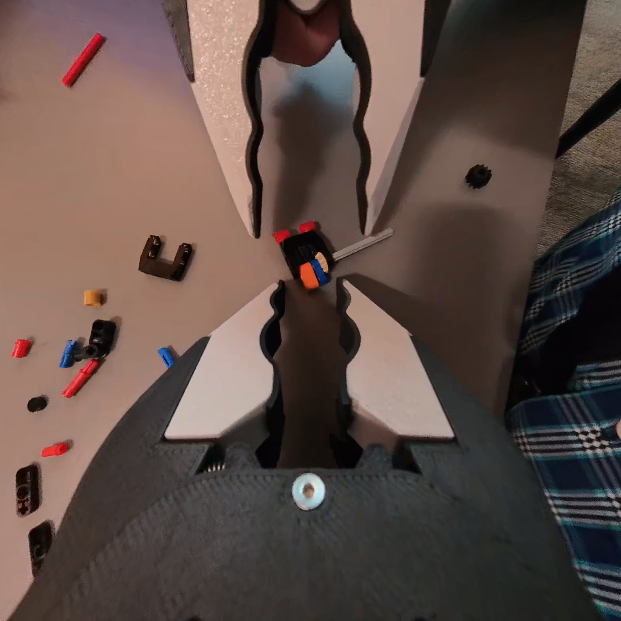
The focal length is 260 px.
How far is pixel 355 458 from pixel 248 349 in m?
0.091

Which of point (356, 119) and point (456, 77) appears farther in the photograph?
point (456, 77)

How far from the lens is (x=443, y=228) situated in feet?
0.520

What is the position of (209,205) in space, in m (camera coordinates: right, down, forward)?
(-0.065, -0.067, 0.166)

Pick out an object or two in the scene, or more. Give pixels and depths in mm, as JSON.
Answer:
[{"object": "tan tabletop", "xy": [111, 188], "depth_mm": 170}]

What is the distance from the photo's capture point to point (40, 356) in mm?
150

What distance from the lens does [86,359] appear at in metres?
0.149

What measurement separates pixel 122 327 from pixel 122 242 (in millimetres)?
54

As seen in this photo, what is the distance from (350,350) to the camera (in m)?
0.100

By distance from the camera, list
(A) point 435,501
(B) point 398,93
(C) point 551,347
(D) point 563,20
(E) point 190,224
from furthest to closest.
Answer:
1. (D) point 563,20
2. (E) point 190,224
3. (C) point 551,347
4. (B) point 398,93
5. (A) point 435,501

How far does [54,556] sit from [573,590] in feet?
0.281

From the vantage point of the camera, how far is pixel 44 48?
0.194 metres

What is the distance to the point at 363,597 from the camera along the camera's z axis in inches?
1.49

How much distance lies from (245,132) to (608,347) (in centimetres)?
16.3

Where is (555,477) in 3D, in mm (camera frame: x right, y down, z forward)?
(90, 61, 96)

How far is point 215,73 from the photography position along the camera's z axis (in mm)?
97

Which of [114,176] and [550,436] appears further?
[114,176]

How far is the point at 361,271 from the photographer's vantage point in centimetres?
15.5
